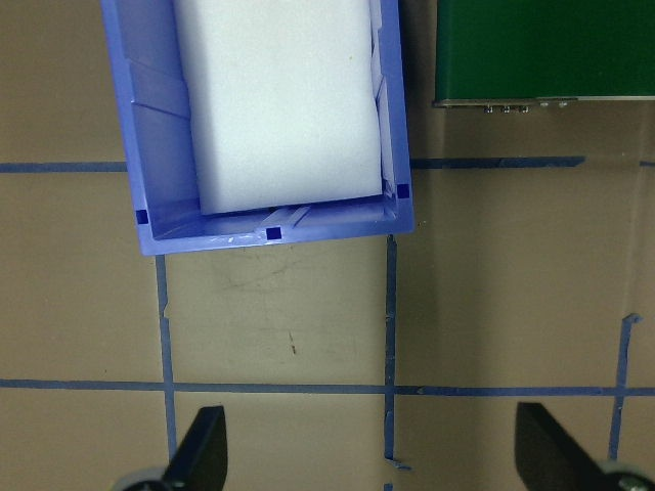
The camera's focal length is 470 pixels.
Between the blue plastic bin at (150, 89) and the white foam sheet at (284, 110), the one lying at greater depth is the white foam sheet.
